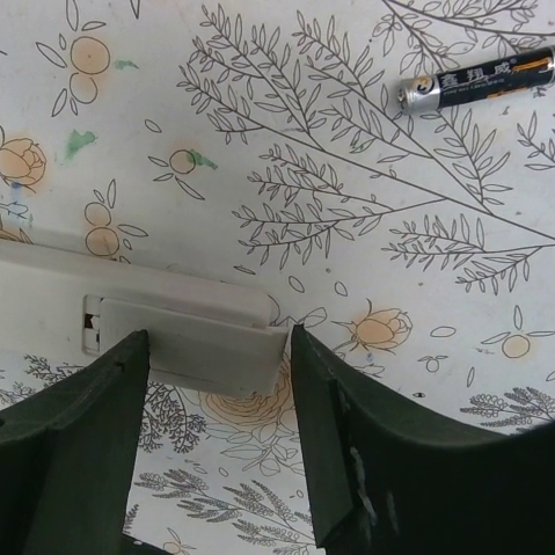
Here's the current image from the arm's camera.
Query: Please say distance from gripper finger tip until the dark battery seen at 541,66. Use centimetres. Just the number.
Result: 11.8
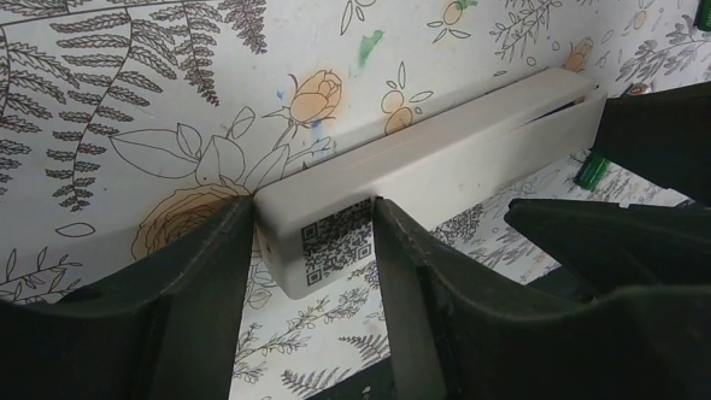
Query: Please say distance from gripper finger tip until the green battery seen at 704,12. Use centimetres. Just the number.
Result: 25.6
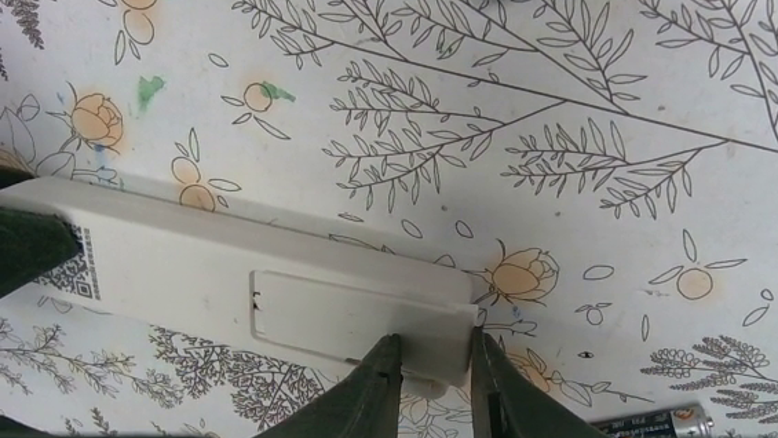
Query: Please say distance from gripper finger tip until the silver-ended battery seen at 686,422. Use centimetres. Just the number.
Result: 7.6
